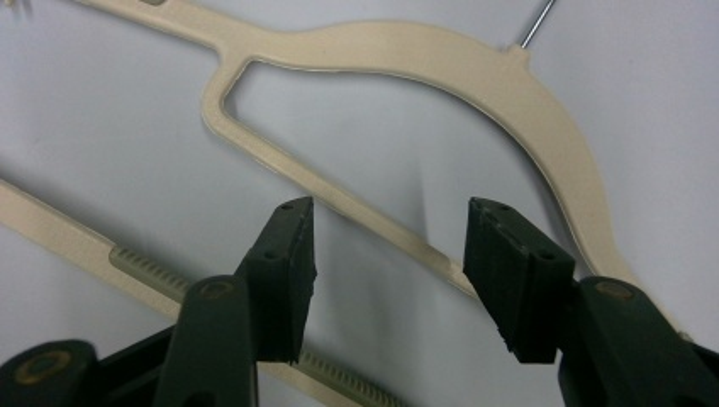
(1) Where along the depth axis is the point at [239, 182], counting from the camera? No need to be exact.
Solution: 12 cm
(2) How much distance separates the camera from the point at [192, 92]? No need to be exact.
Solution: 12 cm
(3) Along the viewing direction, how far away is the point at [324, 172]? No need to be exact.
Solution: 12 cm
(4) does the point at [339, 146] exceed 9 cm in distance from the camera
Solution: yes
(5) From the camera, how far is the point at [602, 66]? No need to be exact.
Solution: 12 cm
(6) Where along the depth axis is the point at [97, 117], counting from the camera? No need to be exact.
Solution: 12 cm
